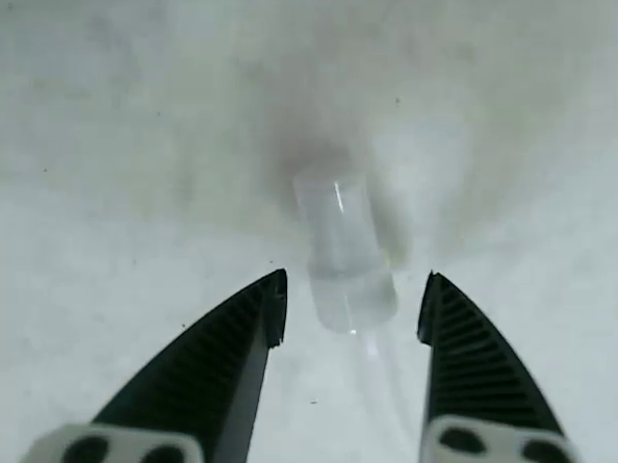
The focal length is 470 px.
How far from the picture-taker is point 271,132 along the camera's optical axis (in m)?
0.140

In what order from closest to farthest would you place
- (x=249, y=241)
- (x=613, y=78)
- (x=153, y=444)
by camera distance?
(x=153, y=444) < (x=613, y=78) < (x=249, y=241)

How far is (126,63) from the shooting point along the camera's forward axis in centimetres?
14.1

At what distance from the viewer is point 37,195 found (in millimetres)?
171

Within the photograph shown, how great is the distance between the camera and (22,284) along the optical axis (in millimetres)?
191

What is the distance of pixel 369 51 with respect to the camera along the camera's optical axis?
125 millimetres

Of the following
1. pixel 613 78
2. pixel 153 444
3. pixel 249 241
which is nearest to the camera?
pixel 153 444

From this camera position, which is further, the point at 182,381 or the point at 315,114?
the point at 315,114

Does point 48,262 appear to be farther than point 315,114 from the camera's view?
Yes

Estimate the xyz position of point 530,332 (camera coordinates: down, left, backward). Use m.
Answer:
(0.033, -0.072, -0.151)

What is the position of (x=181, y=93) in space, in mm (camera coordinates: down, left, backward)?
(-41, 37, -140)

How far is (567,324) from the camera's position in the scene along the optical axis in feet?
0.482

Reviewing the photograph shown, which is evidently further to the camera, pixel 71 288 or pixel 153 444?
pixel 71 288

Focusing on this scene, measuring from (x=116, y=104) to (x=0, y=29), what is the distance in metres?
0.040

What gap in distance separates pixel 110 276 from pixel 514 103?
5.89 inches

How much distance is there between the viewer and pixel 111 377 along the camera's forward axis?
20.3cm

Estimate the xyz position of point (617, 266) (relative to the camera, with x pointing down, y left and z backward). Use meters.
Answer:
(0.010, -0.091, -0.136)

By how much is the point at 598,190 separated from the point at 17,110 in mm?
180

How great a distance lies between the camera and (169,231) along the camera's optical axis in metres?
0.164

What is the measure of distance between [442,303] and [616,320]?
67mm

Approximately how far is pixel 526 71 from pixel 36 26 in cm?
14.0

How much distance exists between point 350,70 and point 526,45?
0.045m

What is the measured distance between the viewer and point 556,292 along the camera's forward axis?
143 millimetres
